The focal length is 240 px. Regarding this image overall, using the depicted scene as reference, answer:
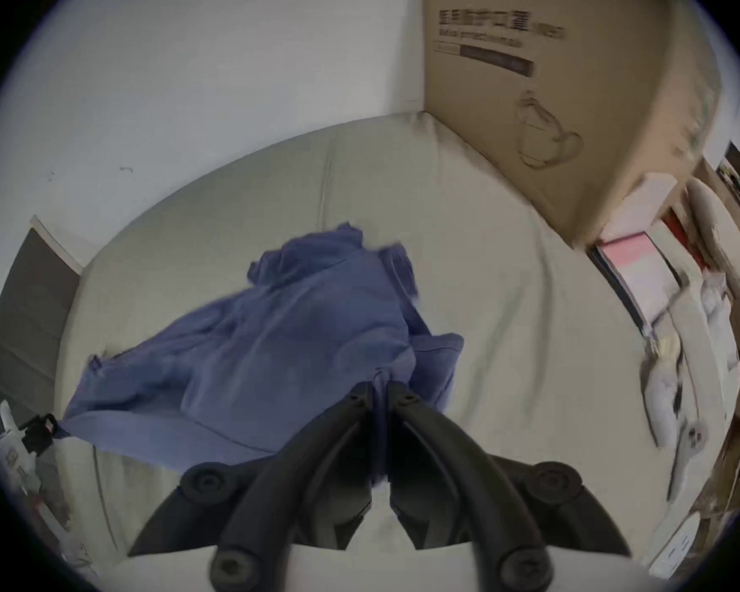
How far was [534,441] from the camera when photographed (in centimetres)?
16.8

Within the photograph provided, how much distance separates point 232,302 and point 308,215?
6.79 inches

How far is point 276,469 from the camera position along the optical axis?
51mm

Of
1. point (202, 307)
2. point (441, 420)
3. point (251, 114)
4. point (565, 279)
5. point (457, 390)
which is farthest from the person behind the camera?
point (251, 114)

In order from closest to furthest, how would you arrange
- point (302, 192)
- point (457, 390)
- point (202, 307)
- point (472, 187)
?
point (457, 390) → point (202, 307) → point (472, 187) → point (302, 192)

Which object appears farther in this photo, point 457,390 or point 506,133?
point 506,133

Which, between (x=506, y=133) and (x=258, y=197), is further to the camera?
(x=258, y=197)

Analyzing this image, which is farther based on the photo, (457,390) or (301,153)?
(301,153)

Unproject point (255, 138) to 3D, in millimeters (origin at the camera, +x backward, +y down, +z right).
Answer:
(-518, -427, -319)

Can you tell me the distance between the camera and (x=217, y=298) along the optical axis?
295 millimetres

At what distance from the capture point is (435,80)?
1.431ft

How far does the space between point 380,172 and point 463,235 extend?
0.20 metres

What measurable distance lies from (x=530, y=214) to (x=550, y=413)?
290 mm

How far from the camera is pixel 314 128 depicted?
0.55 m

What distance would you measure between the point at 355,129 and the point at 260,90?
0.909ft

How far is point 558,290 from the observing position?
0.24 meters

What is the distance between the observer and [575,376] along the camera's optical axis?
189mm

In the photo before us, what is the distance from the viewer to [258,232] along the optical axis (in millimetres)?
349

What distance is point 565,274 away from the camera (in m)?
0.25

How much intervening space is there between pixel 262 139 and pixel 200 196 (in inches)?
9.18

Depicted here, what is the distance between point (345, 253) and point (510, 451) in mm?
289

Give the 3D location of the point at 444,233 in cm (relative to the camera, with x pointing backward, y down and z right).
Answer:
(-30.3, -8.3, 9.9)

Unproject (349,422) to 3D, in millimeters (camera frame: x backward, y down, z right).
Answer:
(-77, 44, -7)
